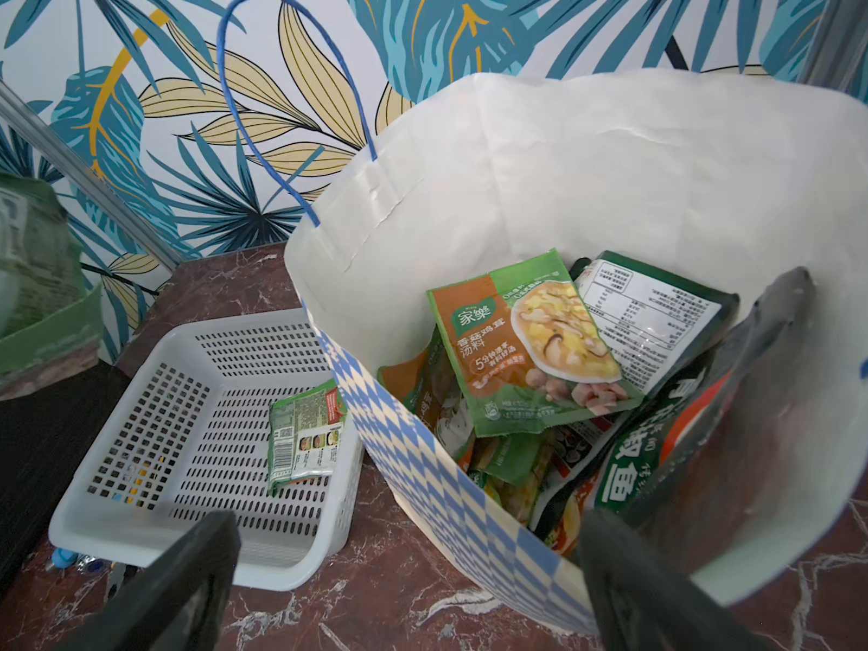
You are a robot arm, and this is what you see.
Given that the bag at pixel x=716, y=177 won't move, must the packet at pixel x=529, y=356 go left or right to reach it?
a) left b) right
b
In the wrist camera image, which vertical direction is the packet from the bag at pixel x=716, y=177? Select down or up.
a) down b) up
a
